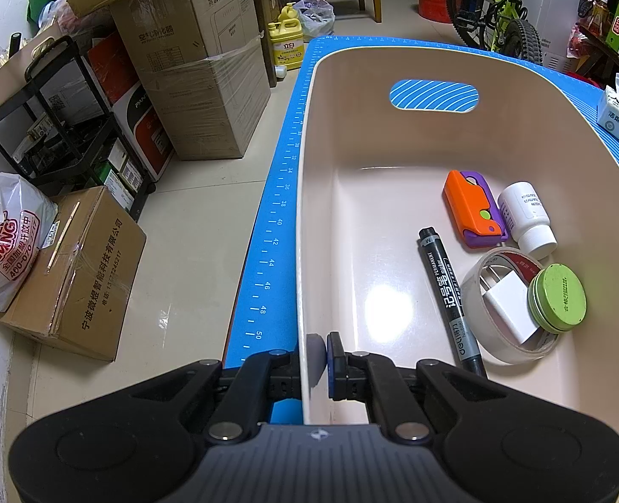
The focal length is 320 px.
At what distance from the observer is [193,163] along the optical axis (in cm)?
102.8

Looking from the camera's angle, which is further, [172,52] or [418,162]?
[172,52]

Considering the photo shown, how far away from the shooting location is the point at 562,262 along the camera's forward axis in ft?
0.655

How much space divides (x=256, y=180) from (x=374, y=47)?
772mm

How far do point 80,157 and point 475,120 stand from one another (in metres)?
0.856

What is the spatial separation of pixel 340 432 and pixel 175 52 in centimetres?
89.3

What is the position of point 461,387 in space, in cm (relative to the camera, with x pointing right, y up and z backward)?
(4.0, -3.6, -7.2)

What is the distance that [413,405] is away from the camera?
0.213ft

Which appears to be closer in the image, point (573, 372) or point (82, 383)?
point (573, 372)

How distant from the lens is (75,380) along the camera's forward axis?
0.663 m

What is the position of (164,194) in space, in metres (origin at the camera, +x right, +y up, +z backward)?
(-0.484, 0.192, -0.970)

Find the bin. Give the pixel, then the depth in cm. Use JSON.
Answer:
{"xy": [533, 95], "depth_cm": 19.7}

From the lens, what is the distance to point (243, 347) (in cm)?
22.3

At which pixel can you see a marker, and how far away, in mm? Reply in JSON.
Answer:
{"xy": [445, 291], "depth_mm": 215}

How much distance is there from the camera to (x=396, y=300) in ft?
0.747

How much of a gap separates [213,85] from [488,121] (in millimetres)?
748

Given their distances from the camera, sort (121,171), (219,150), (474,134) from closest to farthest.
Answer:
(474,134) → (121,171) → (219,150)

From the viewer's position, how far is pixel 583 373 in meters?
0.158

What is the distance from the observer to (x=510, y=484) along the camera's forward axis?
1.41 inches
